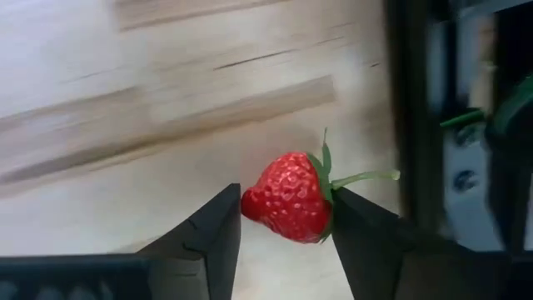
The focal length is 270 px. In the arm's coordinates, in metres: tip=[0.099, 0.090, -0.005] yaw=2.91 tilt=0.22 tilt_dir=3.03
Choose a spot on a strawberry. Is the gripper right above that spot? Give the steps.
Strawberry: at (286, 196)
Spot straight below the gripper: (290, 194)
Error right in the picture ≈ -0.005 m
Error up in the picture ≈ 0.006 m
Picture right, in the arm's axes = (cos(yaw), sin(yaw)) = (cos(2.91), sin(2.91)) = (-0.973, 0.230)
Picture up, in the arm's axes = (-sin(yaw), cos(yaw)) = (-0.230, -0.973)
Move = error right × picture right + error up × picture up = -0.005 × (-0.973, 0.230) + 0.006 × (-0.230, -0.973) = (0.003, -0.007) m
Target = tip + move = (0.099, 0.090) + (0.003, -0.007) = (0.102, 0.083) m
Distance to move = √(0.003² + (-0.007)²) = 0.008 m
Lined up (within 0.02 m)? 0.008 < 0.02, so yes
